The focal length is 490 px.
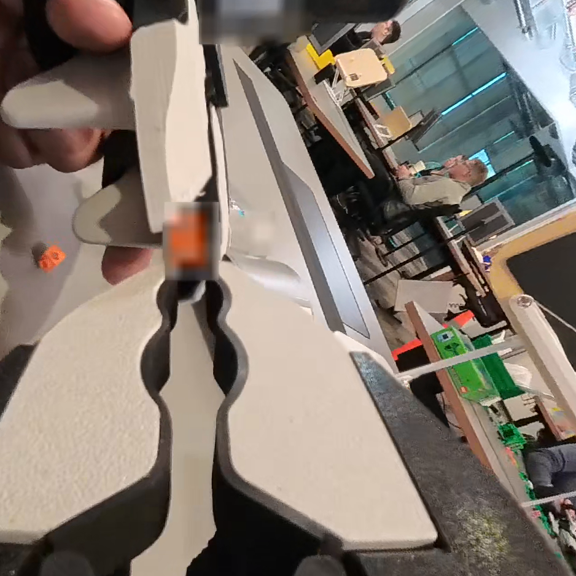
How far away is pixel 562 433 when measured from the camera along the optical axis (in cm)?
342.2

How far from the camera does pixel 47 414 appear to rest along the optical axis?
7.4cm

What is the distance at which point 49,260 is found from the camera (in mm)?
211

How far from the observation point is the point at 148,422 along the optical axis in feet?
0.250

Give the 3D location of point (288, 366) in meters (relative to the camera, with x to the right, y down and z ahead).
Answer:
(-0.001, 0.015, 0.093)

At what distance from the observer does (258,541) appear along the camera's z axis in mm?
71

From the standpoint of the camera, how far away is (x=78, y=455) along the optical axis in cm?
6.8

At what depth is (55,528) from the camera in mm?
59

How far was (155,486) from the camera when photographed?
0.068 meters

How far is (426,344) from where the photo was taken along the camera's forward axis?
69.62 inches
